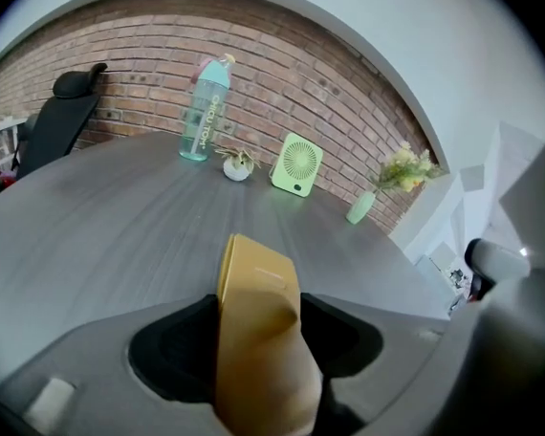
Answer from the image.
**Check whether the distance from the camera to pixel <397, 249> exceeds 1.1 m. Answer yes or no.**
No

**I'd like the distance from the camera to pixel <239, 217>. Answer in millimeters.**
About 213 mm from the camera.

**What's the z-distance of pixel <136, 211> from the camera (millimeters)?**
Depth: 128 mm.

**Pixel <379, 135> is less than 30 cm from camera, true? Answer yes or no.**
No

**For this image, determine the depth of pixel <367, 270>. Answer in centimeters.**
Approximately 25.7 cm.

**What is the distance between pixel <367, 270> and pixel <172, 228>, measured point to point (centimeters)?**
Around 34.0 cm.

